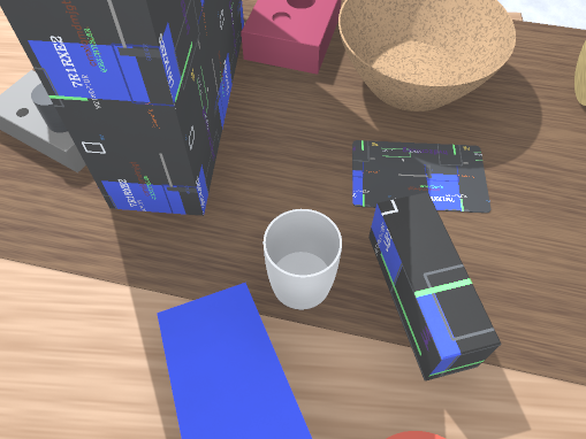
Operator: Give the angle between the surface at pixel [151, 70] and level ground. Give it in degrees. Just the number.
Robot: 90
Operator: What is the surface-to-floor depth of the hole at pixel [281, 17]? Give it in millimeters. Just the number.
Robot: 3
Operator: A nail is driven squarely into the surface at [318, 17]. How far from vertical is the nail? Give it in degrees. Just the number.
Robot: 0
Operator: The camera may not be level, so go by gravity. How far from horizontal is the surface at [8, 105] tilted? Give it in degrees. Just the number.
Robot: 0
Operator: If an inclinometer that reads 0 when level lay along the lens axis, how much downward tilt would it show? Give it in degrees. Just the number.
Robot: 58
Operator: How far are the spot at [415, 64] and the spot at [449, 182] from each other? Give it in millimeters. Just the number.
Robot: 106
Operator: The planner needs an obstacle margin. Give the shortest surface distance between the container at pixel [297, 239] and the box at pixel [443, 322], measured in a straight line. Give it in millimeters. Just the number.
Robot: 27
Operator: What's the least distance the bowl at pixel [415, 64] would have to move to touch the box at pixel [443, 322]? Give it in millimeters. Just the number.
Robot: 73
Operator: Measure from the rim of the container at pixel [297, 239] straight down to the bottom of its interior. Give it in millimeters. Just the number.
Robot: 41
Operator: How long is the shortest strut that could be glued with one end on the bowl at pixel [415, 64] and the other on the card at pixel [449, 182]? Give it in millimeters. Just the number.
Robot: 24
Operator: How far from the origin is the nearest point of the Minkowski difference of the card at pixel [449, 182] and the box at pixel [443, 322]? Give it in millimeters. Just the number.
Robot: 13
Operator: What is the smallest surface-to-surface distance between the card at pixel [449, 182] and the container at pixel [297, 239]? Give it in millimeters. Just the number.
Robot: 46
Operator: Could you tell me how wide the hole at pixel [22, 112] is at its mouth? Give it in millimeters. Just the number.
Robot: 8
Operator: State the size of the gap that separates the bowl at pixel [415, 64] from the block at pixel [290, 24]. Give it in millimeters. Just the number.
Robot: 17
